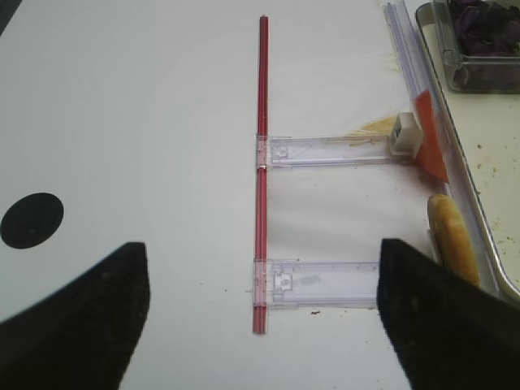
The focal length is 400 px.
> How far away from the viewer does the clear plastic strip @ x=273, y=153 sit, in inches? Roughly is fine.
Estimated at 16 in.
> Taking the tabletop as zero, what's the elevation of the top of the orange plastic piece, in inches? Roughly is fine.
Its top is 2 in up.
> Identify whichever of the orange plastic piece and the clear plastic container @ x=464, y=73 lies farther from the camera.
It's the clear plastic container.
